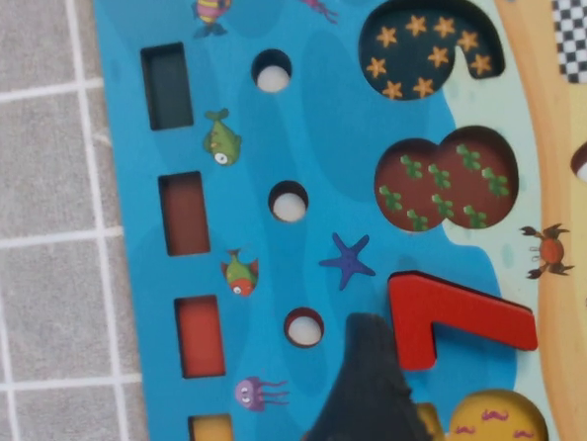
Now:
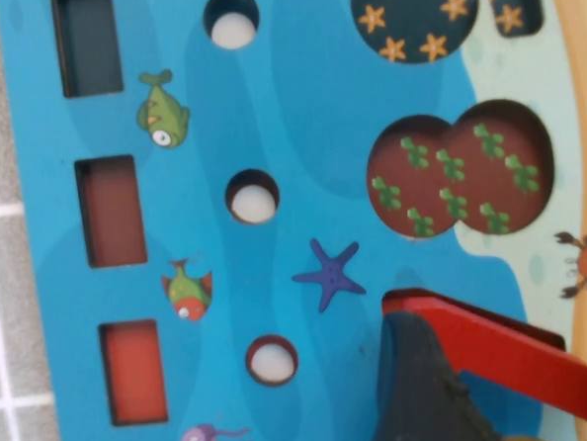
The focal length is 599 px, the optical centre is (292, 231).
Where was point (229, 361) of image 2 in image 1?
[271, 327]
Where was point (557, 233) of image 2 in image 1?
[523, 227]
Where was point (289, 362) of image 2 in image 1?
[317, 329]
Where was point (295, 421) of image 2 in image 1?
[322, 374]
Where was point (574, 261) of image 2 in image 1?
[537, 249]
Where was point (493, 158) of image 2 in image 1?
[472, 170]
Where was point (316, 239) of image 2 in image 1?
[337, 233]
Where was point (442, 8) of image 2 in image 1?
[429, 58]
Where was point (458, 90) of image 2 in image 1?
[441, 119]
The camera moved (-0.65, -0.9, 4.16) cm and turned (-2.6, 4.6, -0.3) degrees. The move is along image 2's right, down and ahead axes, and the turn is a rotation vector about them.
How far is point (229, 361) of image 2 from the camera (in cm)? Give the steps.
In image 1: (271, 327)
Lens distortion: small
Without the rotation = (271, 327) rotated by (2.6, -4.6, 0.3) degrees = (222, 300)
Shift in y = 300 - 361 = -61 px
Pixels from centre = 300 - 231 = 69 px
Depth = (focal length × move down - pixels from centre × move ahead) / shift = (599 × (-0.9) - 69 × 4.16) / (-61) = (-539.1 - 287.04) / (-61) = -826.14 / (-61) = 13.5 cm
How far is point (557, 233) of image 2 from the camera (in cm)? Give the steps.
In image 1: (523, 227)
Lens distortion: small
Without the rotation = (523, 227) rotated by (2.6, -4.6, 0.3) degrees = (470, 201)
Shift in x = 470 - 557 = -87 px
Pixels from centre = 470 - 292 = 178 px
Depth = (focal length × move right - pixels from centre × move ahead) / shift = (599 × (-0.65) - 178 × 4.16) / (-87) = (-389.35 - 740.48) / (-87) = -1129.83 / (-87) = 13.0 cm
